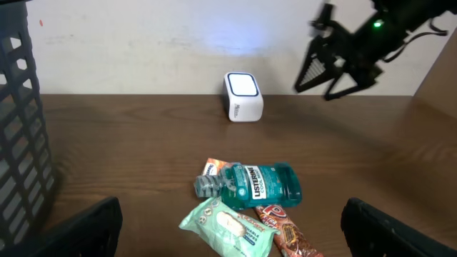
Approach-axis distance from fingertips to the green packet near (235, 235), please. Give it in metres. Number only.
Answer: 0.144
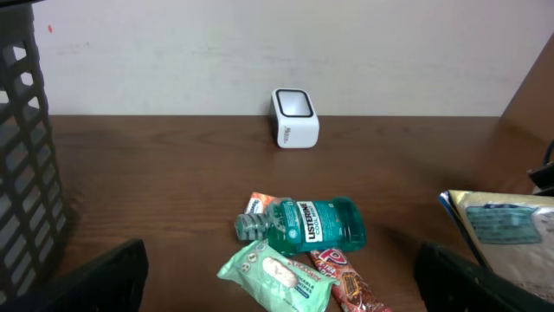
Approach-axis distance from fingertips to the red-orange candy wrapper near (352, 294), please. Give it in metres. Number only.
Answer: 0.153
